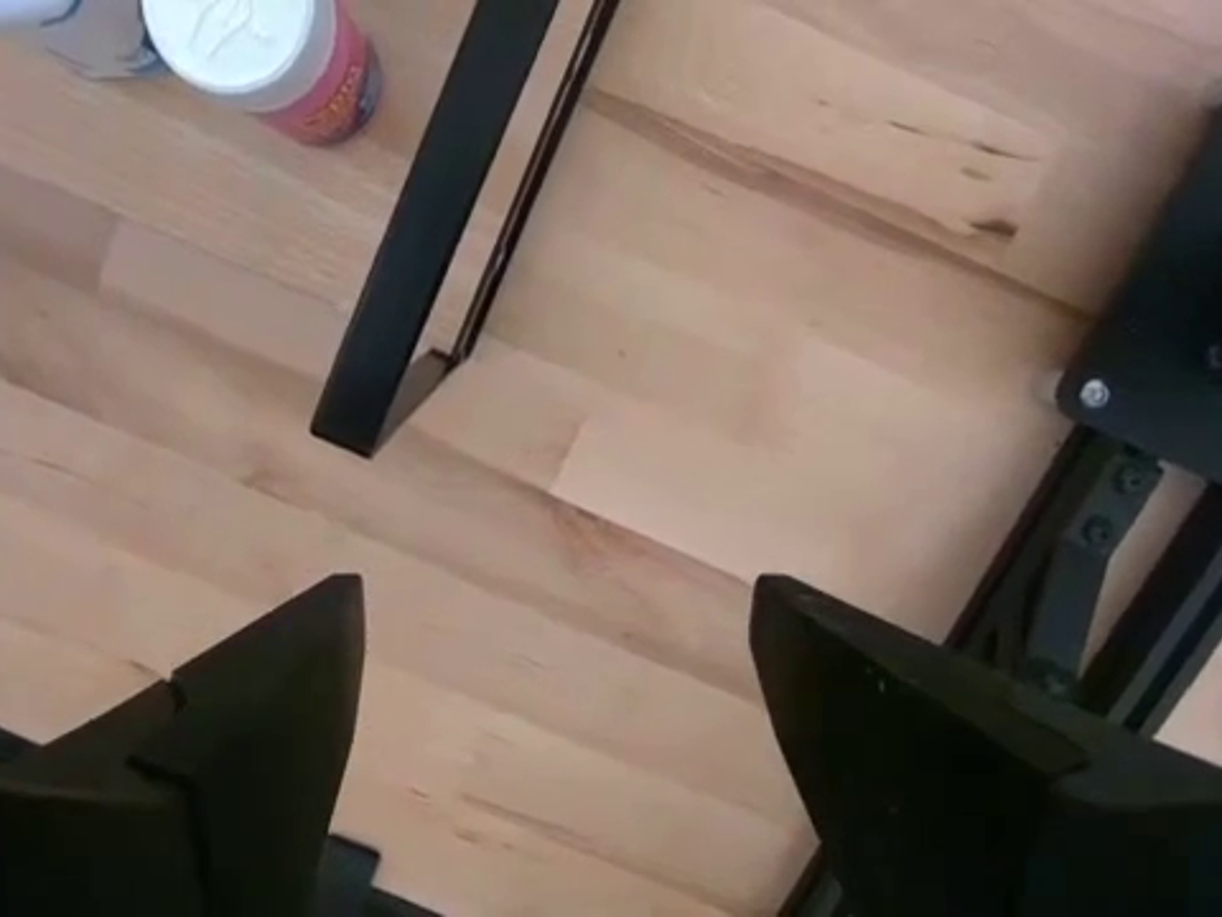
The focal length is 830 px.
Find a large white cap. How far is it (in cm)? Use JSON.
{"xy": [245, 49], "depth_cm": 17.8}
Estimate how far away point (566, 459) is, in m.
0.317
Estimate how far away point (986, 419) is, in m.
0.304
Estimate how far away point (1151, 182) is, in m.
0.283
